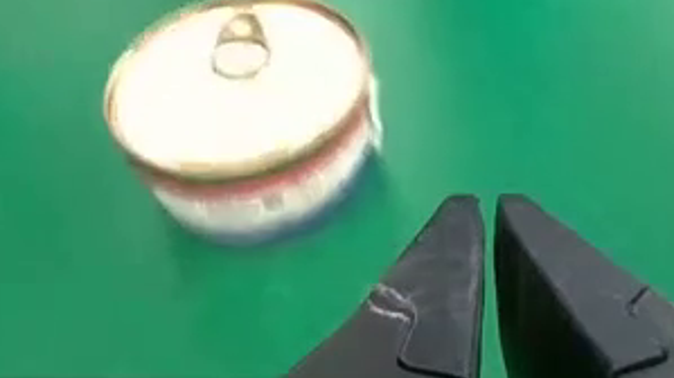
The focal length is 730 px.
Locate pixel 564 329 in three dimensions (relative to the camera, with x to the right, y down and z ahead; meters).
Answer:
(0.022, 0.014, 0.072)

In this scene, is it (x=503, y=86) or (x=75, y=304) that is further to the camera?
(x=503, y=86)

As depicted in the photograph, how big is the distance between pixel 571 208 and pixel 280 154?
3.90 inches

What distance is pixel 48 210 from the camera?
276mm

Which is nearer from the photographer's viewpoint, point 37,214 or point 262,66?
point 262,66

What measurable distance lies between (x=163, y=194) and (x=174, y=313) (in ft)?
0.121

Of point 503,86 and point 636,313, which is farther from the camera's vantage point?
point 503,86

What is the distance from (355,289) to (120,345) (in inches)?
2.82

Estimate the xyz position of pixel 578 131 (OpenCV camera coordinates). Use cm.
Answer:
(8.9, -2.1, 26.3)

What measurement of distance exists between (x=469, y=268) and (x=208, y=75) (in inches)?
6.75

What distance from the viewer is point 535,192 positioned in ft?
0.814

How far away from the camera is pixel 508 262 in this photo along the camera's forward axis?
9.2cm

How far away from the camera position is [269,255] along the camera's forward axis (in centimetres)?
24.8

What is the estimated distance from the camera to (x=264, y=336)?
229 millimetres

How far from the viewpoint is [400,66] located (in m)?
0.301

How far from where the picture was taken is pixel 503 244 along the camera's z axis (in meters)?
0.093

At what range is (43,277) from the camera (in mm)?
256

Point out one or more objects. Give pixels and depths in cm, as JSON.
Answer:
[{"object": "tin", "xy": [244, 109], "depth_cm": 22.8}]
